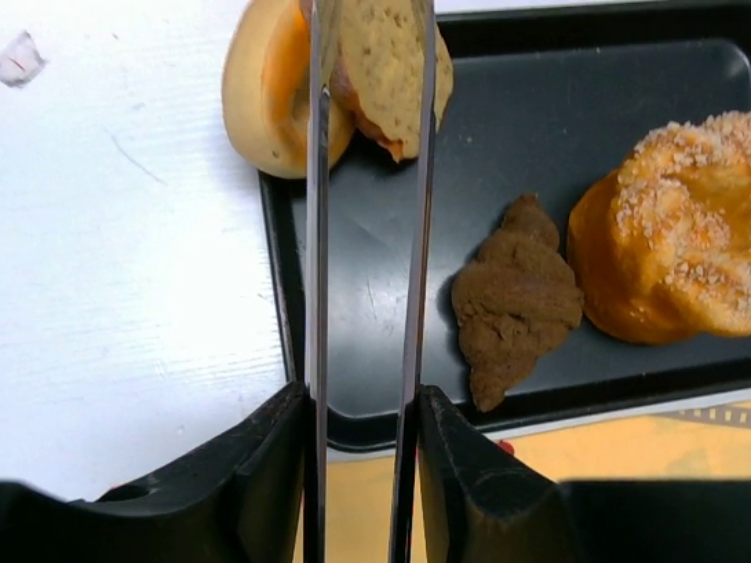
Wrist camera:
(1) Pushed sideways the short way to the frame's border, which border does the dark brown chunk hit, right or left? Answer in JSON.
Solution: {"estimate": "right"}
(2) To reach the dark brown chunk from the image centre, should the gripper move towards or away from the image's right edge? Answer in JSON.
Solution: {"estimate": "towards"}
